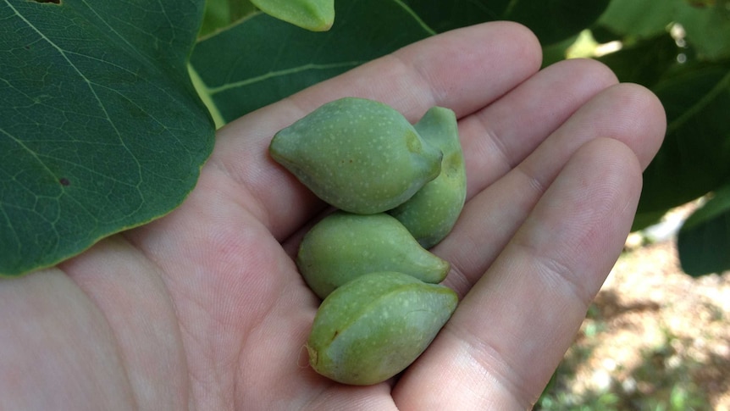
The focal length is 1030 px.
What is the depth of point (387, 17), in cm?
23.4
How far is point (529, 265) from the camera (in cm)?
20.2
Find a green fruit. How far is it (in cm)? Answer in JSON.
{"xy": [357, 155], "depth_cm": 20.6}
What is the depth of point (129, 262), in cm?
18.2
